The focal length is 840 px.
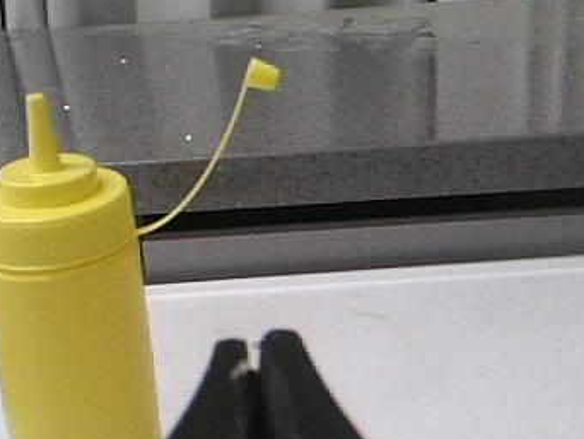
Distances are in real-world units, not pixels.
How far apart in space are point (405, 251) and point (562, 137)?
13.5 cm

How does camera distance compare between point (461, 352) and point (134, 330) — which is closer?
point (134, 330)

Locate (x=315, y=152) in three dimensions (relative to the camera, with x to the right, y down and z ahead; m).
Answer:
(0.016, -0.046, 0.575)

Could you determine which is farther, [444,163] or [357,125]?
[357,125]

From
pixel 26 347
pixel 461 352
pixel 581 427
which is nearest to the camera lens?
pixel 26 347

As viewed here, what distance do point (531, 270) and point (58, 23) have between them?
781mm

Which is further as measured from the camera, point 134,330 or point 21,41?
point 21,41

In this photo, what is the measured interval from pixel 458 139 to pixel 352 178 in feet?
0.253

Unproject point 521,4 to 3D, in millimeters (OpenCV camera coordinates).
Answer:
(297, -279, 1093)

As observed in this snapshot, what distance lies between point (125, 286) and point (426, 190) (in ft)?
0.986

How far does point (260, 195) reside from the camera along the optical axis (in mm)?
583

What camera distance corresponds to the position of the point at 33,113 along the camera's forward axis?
1.046 feet

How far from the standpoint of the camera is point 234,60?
868mm

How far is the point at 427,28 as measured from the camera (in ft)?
3.191

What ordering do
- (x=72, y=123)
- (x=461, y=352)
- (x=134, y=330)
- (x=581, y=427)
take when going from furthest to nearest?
(x=72, y=123), (x=461, y=352), (x=581, y=427), (x=134, y=330)

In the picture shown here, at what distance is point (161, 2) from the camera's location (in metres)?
1.173

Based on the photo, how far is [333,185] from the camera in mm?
582

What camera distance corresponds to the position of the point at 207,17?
1149 millimetres

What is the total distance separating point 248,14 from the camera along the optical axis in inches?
47.23

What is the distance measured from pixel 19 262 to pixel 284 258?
328 mm

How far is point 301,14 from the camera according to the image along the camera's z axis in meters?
1.113

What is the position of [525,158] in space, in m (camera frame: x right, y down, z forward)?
(0.159, -0.042, 0.581)

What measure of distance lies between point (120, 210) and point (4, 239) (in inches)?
1.79
